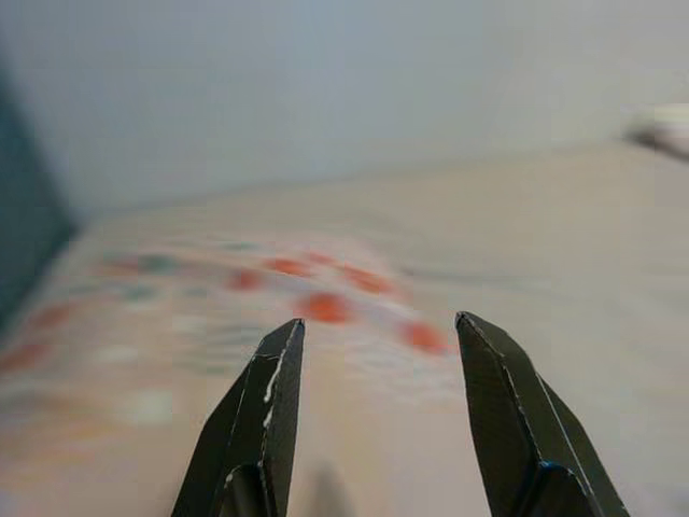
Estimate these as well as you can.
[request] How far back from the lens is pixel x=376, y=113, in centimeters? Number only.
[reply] 83.7
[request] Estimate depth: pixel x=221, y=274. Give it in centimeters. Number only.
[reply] 54.2
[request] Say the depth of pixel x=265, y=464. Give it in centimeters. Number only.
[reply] 7.1
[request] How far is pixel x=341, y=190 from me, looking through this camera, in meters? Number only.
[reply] 0.827
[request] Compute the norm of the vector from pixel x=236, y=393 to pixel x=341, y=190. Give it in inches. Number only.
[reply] 29.9
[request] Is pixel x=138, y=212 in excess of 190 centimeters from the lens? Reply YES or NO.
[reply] NO
